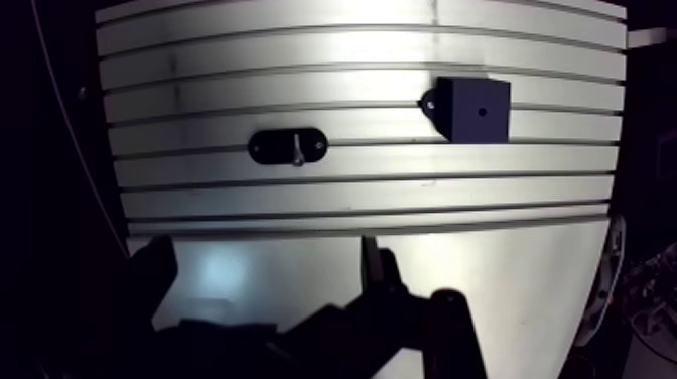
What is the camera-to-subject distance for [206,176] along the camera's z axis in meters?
0.52

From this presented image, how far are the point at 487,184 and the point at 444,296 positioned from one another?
450 millimetres

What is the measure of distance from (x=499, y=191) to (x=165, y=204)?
0.49 meters

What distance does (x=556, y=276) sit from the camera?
57.2cm

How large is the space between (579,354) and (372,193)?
2128mm

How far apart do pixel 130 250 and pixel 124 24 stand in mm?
341

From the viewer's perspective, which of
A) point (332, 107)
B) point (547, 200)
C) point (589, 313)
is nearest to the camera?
point (332, 107)

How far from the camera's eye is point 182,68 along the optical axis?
0.46 m

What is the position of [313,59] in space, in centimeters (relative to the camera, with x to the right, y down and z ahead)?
(-2.6, -17.6, 46.4)

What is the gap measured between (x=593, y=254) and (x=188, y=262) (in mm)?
674

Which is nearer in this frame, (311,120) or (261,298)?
(311,120)

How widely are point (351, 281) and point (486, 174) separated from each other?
254 millimetres

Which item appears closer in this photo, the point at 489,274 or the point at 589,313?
the point at 489,274

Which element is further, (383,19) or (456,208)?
(456,208)

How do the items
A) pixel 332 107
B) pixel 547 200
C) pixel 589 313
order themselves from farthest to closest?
1. pixel 589 313
2. pixel 547 200
3. pixel 332 107

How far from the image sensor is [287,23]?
1.465 feet

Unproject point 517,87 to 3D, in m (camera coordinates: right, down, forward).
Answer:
(0.252, -0.156, 0.474)

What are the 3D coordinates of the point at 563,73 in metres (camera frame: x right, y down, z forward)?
(0.334, -0.185, 0.470)

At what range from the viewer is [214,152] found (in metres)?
0.51

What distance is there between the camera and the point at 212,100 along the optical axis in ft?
1.58

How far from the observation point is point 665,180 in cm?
149.4

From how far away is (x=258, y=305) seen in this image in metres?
0.58

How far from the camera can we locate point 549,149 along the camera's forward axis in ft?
1.66
